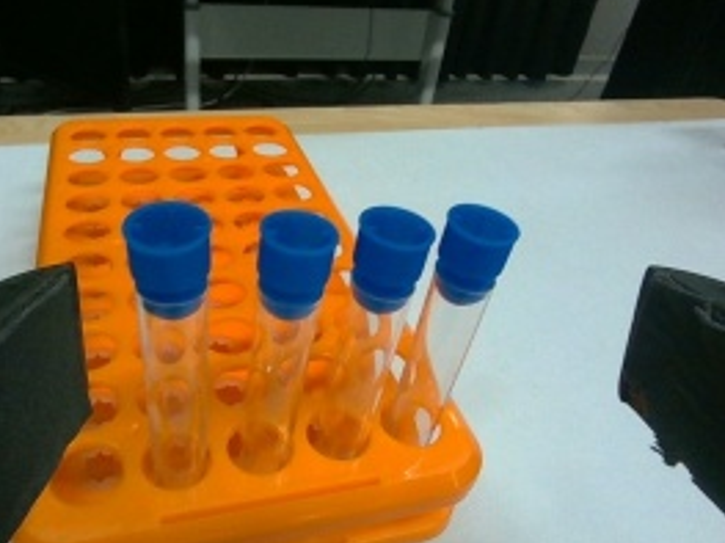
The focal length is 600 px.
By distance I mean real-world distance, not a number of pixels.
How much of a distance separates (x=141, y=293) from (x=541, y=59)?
2823 mm

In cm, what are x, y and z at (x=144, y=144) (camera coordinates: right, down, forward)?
(-11.1, -6.4, 29.4)

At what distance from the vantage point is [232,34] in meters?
1.676

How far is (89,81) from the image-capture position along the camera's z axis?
1610 mm

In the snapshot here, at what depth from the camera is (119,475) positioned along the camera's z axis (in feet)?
0.500

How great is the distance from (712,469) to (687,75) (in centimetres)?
153.7

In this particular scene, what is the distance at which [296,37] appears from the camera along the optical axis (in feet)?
5.764

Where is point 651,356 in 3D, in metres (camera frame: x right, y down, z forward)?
(0.041, 0.012, 0.089)

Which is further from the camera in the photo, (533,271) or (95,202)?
(533,271)

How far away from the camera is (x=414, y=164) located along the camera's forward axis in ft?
1.419

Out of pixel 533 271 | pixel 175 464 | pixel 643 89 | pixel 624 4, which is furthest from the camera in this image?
pixel 624 4

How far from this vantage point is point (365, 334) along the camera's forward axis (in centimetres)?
14.1

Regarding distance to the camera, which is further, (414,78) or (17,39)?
(414,78)

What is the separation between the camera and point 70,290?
0.082m

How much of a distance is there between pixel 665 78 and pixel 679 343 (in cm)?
156.7

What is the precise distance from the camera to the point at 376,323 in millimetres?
138

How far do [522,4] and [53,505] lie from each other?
266.3 centimetres

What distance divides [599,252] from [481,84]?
92.24 inches

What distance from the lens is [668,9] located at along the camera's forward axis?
55.34 inches

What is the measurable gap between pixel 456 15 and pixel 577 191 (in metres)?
2.156

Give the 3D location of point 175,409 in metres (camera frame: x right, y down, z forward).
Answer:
(-0.043, 0.031, 0.133)

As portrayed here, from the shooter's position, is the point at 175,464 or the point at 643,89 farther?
the point at 643,89

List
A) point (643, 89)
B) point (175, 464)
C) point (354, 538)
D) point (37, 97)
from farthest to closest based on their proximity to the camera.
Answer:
point (37, 97)
point (643, 89)
point (354, 538)
point (175, 464)
